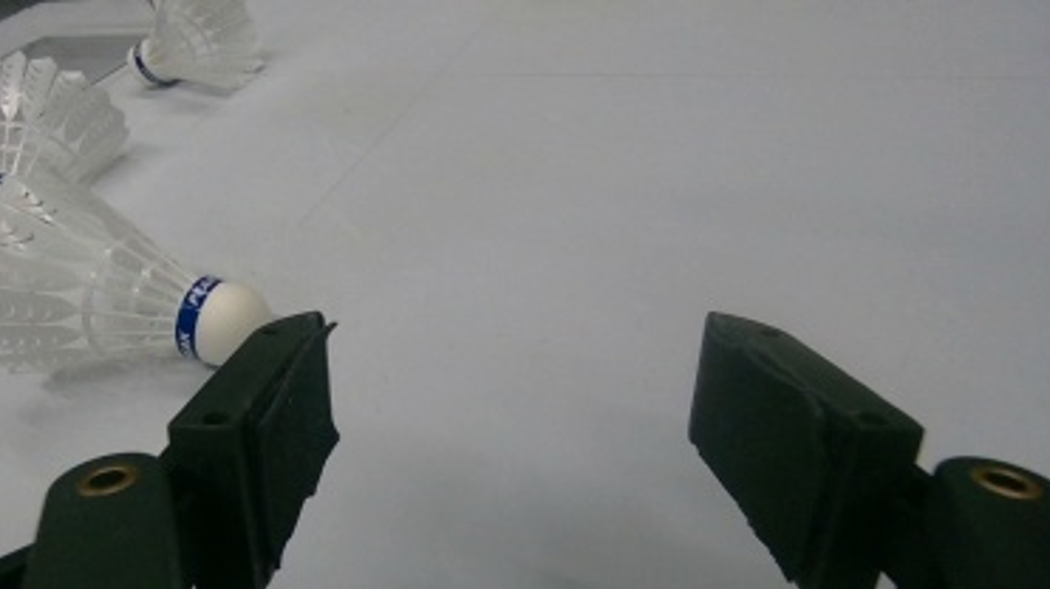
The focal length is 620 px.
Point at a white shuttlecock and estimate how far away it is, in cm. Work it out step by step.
Location: (69, 293)
Edge pixels: (55, 368), (138, 233)
Apparent size = √((138 - 55)² + (368 - 233)²) = 158 px
Real size ≈ 4.7 cm
Distance from the camera = focal length × real size / apparent size = 620 × 4.7 / 158 = 18.4 cm
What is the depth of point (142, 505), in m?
0.065
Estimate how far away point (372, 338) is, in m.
0.190
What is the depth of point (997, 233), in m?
0.179
